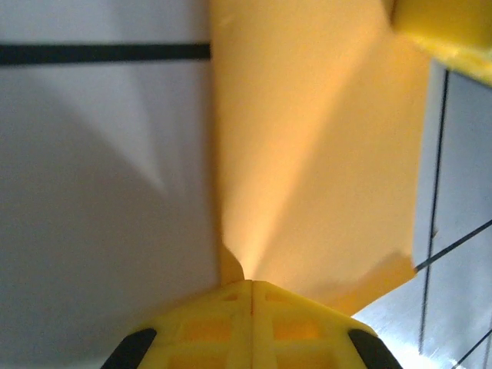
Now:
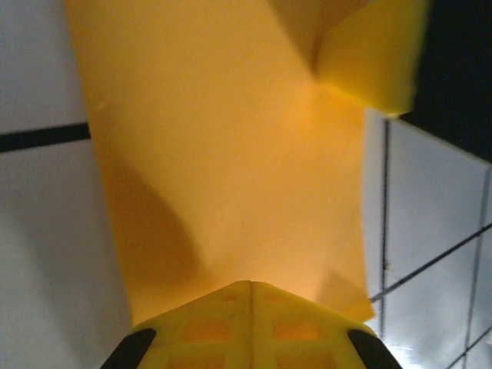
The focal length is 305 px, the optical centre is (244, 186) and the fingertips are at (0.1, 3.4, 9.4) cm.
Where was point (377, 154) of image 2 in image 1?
[436, 114]
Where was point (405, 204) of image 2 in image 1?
[455, 171]
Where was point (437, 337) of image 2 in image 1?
[467, 314]
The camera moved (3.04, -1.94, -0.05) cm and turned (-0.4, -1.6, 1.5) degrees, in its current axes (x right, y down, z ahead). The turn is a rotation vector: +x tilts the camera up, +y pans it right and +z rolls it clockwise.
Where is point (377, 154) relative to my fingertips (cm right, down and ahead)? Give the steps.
In image 1: (436, 114)
Lens distortion: small
Corrected for the turn = (436, 114) rotated by (0.4, 1.6, -1.5) degrees = (446, 105)
Disparity in x = 446 − 377 = 69 px
Pixels from centre = 446 − 244 = 202 px
Depth = (focal length × move right − pixels from centre × move ahead) / disparity = (305 × 3.04 − 202 × (-0.05)) / 69 = (927.2 − (-10.1)) / 69 = 937.3 / 69 = 13.6 cm
Right of the camera = (x − centre x) × depth / focal length = (377 − 244) × 13.6 / 305 = 5.9 cm
Down from the camera = (y − centre y) × depth / focal length = (154 − 186) × 13.6 / 305 = -1.4 cm
Offset = (right, down, depth) − fingertips = (5.9, -1.4, 13.6) − (0.1, 3.4, 9.4) = (5.8, -4.8, 4.2) cm
Is that point where the fingertips would close? no
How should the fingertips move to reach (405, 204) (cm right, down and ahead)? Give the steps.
In image 1: (455, 171)
Lens distortion: small
Corrected for the turn = (455, 171) rotated by (0.4, 1.6, -1.5) degrees = (467, 163)
Disparity in x = 467 − 405 = 62 px
Pixels from centre = 467 − 244 = 223 px
Depth = (focal length × move right − pixels from centre × move ahead) / disparity = (305 × 3.04 − 223 × (-0.05)) / 62 = (927.2 − (-11.15)) / 62 = 938.35 / 62 = 15.1 cm
Right of the camera = (x − centre x) × depth / focal length = (405 − 244) × 15.1 / 305 = 8.0 cm
Down from the camera = (y − centre y) × depth / focal length = (204 − 186) × 15.1 / 305 = 0.9 cm
Offset = (right, down, depth) − fingertips = (8.0, 0.9, 15.1) − (0.1, 3.4, 9.4) = (7.9, -2.5, 5.7) cm
Is that point where the fingertips would close? no
